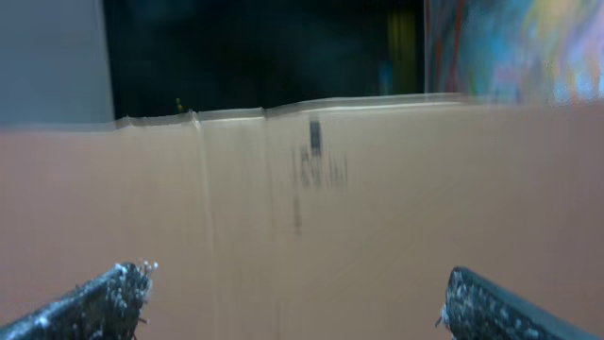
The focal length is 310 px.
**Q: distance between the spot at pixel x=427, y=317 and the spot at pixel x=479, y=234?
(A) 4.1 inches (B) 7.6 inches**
B

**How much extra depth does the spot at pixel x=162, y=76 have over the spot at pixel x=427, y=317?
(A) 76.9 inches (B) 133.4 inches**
A

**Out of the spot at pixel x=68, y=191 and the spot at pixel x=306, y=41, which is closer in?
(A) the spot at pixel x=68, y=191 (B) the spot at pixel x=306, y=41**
A

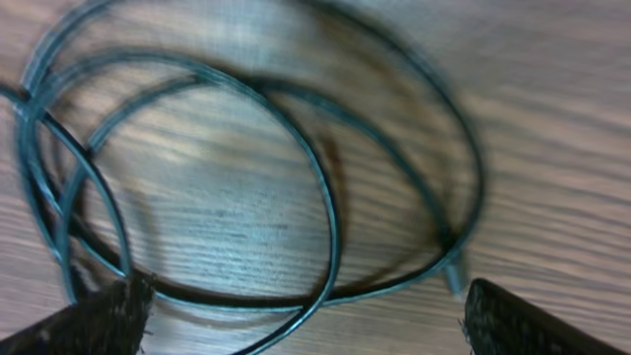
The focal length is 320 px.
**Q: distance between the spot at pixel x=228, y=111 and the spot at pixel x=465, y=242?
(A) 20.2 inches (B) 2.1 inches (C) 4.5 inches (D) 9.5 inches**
C

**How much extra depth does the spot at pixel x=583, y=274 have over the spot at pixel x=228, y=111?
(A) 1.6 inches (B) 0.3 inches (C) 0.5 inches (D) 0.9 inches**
D

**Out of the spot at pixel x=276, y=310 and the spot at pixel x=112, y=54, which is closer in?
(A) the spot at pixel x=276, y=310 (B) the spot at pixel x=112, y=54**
B

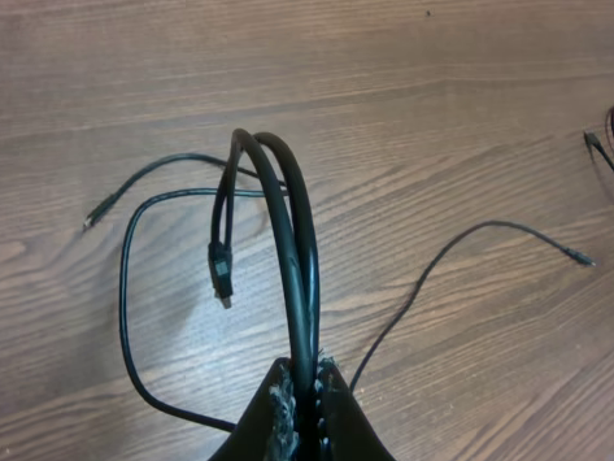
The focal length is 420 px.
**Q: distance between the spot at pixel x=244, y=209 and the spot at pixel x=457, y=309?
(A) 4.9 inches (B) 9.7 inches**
B

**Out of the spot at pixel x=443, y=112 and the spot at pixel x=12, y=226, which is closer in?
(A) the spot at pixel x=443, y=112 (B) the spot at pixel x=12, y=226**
B

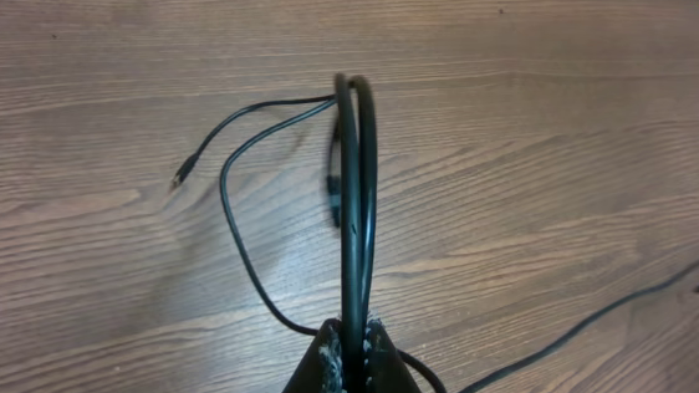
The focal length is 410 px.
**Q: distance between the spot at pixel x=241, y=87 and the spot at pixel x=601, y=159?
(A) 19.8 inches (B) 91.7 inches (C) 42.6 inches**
A

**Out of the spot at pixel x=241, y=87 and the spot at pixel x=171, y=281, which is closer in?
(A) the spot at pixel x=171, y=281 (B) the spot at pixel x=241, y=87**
A

